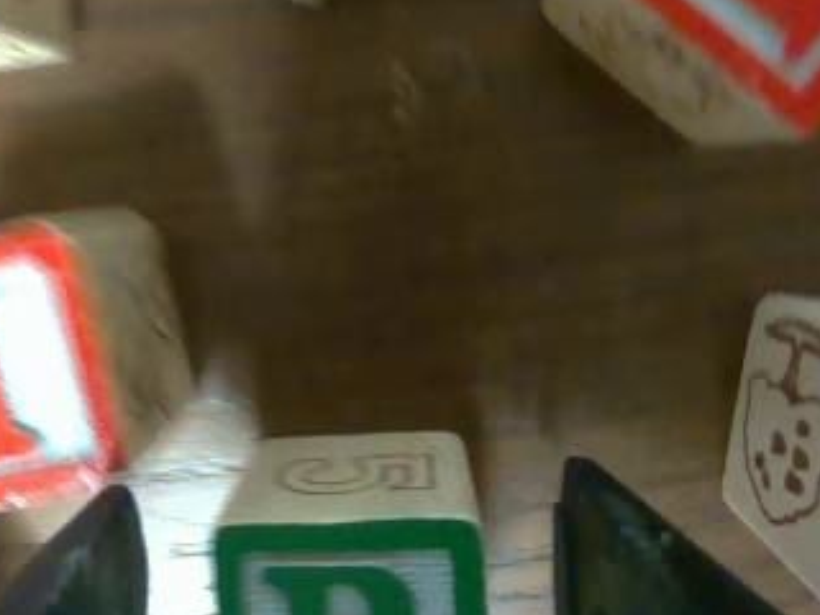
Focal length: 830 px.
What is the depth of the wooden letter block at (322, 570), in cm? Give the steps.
True span ≈ 2.9 cm
Endpoints: (216, 570), (483, 570)
Span in the image = 483 - 216 = 267 px
Distance from the camera = focal length · true span / span in the image = 830 · 2.9 / 267 = 9.0 cm
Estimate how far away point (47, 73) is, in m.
0.120
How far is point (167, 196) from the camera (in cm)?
12.0
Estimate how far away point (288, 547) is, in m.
0.090
